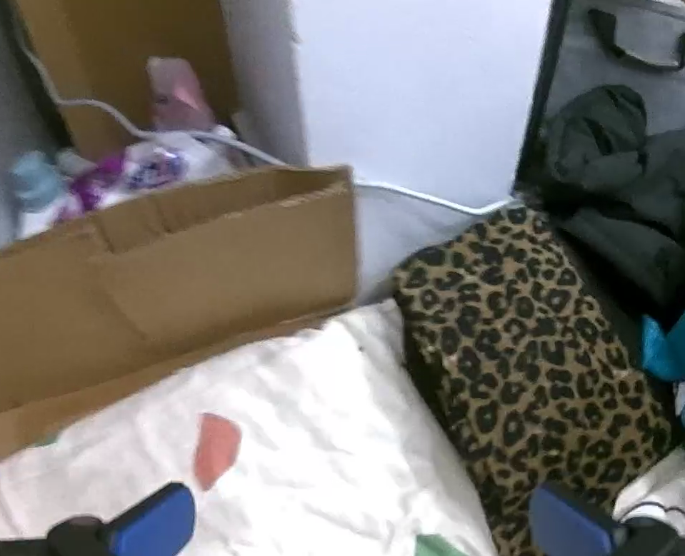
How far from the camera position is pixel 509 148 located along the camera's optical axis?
20.95 inches

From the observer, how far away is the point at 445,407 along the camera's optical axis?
18.23 inches

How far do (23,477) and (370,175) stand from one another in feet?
1.658

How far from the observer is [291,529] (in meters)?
0.454

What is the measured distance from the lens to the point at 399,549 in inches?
17.10

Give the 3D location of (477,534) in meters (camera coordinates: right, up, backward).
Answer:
(0.124, -0.233, -0.432)

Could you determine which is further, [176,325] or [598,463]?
[176,325]

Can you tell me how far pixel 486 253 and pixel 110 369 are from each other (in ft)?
1.445

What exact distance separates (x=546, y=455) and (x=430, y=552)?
0.140 m

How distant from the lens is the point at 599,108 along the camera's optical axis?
63.3 cm

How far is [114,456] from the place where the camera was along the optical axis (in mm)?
511

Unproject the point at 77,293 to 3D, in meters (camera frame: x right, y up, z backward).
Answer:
(-0.256, -0.008, -0.467)

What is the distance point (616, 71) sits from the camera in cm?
64.3

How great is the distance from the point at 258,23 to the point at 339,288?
0.968 ft

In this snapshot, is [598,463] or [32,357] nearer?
[598,463]

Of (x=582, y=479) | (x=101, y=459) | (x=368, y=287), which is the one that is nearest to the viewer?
(x=582, y=479)

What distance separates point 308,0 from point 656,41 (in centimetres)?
55.2

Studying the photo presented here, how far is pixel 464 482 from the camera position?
46.8 centimetres

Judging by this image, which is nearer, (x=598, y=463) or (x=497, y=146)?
(x=598, y=463)

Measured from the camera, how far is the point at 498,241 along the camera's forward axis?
538 mm

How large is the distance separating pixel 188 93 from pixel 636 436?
553mm

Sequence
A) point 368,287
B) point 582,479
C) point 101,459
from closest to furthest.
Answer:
1. point 582,479
2. point 101,459
3. point 368,287

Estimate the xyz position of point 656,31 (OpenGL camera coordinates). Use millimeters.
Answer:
(437, 374, -600)
